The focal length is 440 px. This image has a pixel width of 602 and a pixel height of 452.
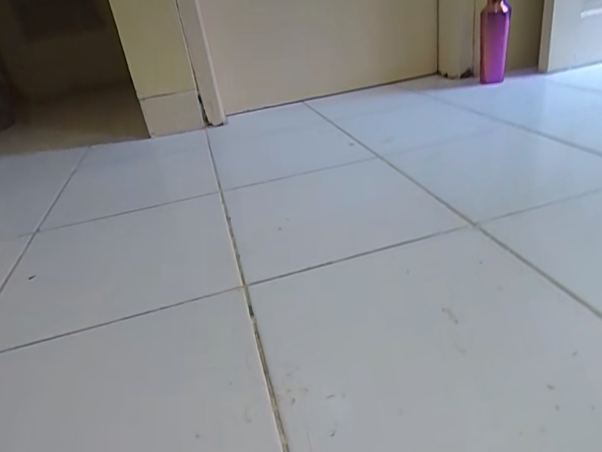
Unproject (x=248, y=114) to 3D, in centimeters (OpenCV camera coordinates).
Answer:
(-14.4, -30.7, 119.3)

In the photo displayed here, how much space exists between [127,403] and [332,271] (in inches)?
11.04

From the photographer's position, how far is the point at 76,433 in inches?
20.08

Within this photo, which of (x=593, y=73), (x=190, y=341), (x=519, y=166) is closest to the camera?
(x=190, y=341)

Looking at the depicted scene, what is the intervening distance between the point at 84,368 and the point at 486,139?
87.9cm

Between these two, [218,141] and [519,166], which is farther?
[218,141]

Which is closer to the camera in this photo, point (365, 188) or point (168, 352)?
point (168, 352)

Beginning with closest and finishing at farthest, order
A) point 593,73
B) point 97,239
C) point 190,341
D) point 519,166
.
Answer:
point 190,341 → point 97,239 → point 519,166 → point 593,73

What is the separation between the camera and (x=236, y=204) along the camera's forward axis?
32.99 inches

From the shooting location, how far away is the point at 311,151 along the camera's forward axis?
1.23m

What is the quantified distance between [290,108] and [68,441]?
984 millimetres

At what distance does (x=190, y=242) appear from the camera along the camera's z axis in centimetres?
68.8

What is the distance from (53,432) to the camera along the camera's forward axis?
505mm

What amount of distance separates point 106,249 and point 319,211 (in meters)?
0.36

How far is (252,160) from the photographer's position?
4.252 feet

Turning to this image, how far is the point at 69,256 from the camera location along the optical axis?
69.9cm

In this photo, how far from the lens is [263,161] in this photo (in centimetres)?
130.7

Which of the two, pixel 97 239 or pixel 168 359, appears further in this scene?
pixel 97 239

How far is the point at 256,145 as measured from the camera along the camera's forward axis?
4.065 feet

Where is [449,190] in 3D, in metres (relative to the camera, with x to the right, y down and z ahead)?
(0.382, -0.093, 1.105)

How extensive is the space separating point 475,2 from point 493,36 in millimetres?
128

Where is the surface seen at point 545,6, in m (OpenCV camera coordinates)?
(0.621, -0.558, 1.069)

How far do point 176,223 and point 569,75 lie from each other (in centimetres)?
109.3
